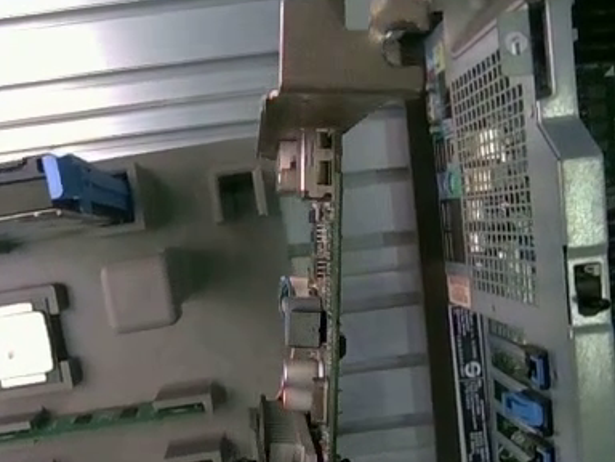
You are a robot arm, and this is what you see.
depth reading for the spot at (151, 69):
16 in
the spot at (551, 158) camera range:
10 in
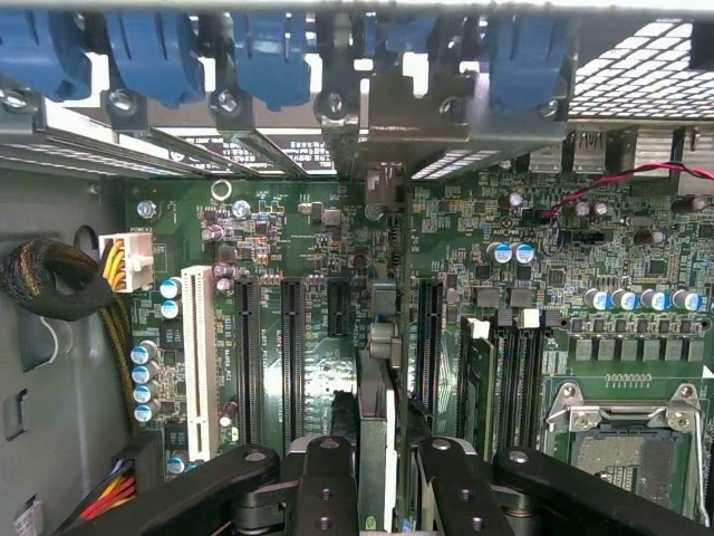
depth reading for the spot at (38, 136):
3 in
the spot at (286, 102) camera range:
3 in
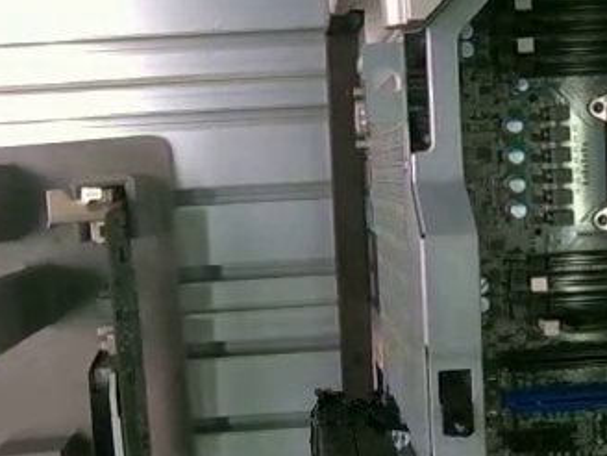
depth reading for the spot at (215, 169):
15 in
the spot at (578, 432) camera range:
15 in
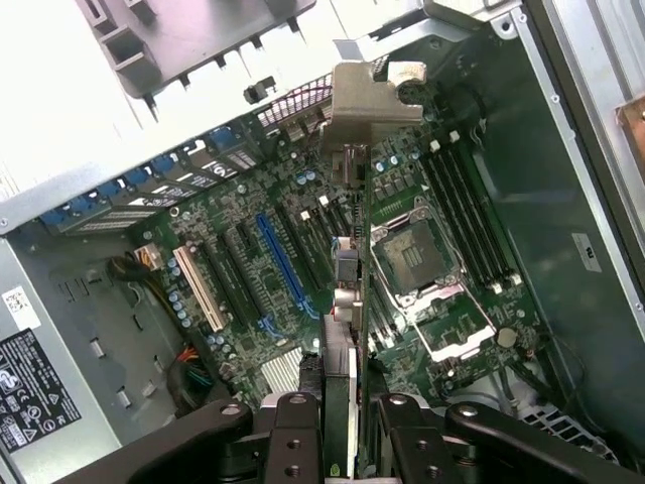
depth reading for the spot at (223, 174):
14 in
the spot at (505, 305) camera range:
15 in
